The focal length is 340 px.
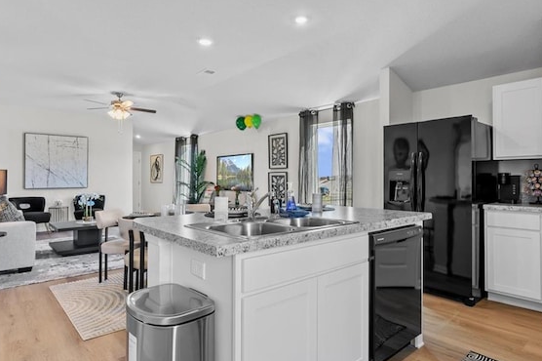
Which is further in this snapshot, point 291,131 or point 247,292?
point 291,131

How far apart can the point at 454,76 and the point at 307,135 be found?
2.69 metres

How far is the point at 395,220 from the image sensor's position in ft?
7.34

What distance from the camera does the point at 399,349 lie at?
2236 mm

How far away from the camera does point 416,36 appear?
11.4ft

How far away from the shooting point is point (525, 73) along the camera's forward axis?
3.84 m

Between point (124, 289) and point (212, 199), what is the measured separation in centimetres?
490

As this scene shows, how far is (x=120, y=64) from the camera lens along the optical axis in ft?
15.1

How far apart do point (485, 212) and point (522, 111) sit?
1049mm

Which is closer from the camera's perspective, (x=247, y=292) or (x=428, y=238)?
(x=247, y=292)

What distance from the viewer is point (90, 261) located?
486 centimetres

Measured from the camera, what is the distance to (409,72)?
425cm

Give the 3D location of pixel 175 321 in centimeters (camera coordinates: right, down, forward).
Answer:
(-39, 58, 143)

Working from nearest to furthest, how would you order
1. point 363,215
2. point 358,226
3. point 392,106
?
1. point 358,226
2. point 363,215
3. point 392,106

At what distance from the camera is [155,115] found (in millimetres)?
8050

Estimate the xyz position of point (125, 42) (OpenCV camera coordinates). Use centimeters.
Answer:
(-161, -153, 385)

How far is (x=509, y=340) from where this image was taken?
2537mm

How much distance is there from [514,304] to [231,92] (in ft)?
16.0

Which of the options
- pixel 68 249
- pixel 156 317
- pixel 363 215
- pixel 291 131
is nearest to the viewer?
pixel 156 317

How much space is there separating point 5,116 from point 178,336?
762 cm

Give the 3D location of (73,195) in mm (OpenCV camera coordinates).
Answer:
(-4291, 330, 7617)

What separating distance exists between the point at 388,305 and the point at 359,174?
12.3 feet

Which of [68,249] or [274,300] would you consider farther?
[68,249]
